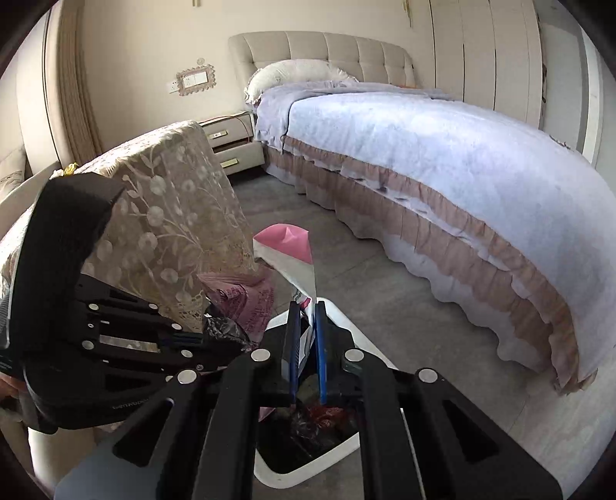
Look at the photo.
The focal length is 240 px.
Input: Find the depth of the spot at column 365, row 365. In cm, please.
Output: 7.2 centimetres
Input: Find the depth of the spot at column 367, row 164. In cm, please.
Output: 66.9 centimetres
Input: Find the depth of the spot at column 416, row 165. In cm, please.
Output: 51.3 centimetres
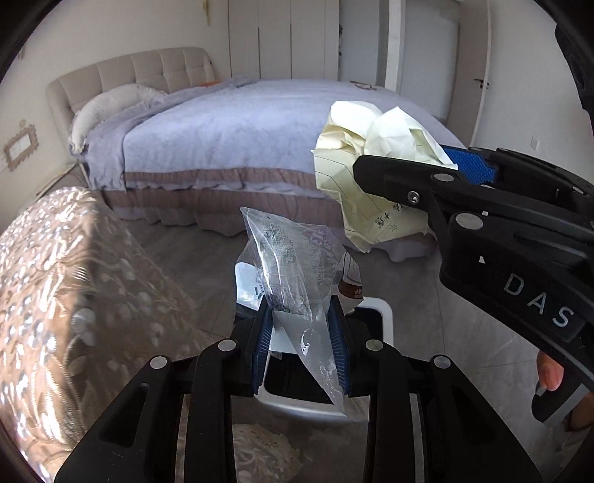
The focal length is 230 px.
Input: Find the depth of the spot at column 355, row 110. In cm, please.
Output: 9.8 centimetres
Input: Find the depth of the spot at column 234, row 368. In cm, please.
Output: 6.6 centimetres
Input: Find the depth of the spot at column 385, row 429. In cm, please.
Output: 3.9 centimetres
